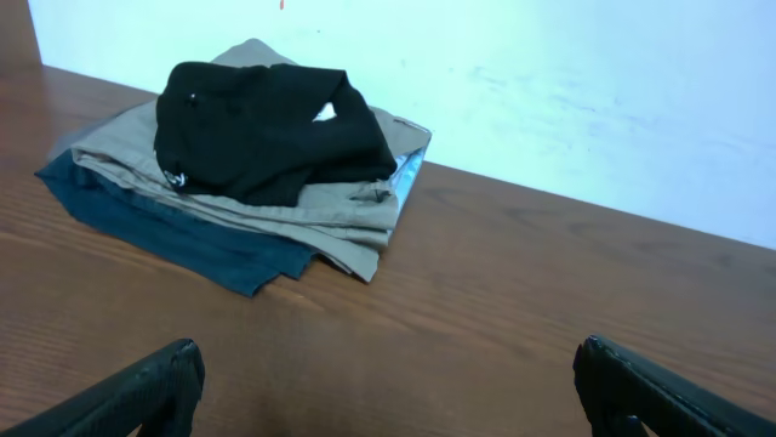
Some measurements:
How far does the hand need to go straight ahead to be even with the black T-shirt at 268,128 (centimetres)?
28.3cm
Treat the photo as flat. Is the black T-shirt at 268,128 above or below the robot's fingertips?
above
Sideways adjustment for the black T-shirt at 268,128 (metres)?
0.110m to the left
